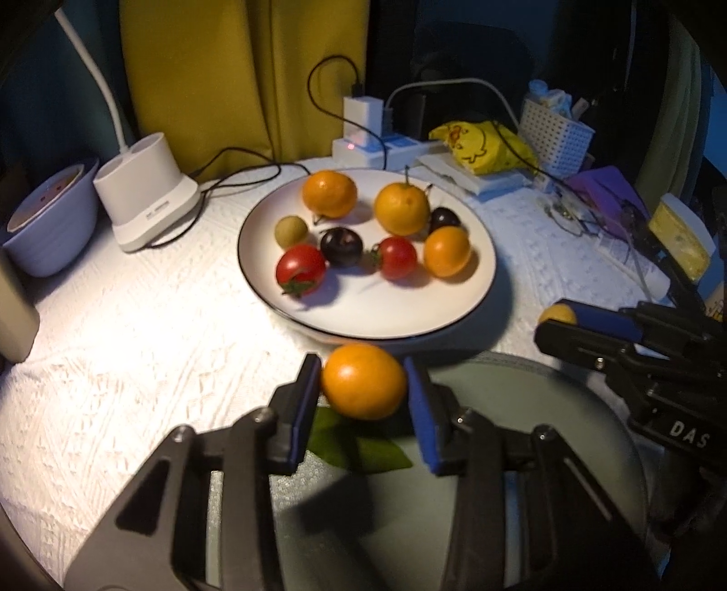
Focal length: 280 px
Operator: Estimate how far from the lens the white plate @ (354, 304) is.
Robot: Looks like 17.0 centimeters.
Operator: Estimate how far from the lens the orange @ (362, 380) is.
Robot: Looks like 10.7 centimeters.
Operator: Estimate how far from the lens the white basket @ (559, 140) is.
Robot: Looks like 27.9 centimeters.
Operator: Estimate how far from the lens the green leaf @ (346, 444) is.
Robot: Looks like 11.7 centimeters.
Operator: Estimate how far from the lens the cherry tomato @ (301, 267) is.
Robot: Looks like 15.6 centimeters.
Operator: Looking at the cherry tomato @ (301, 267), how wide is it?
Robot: The cherry tomato @ (301, 267): about 3.1 centimeters.
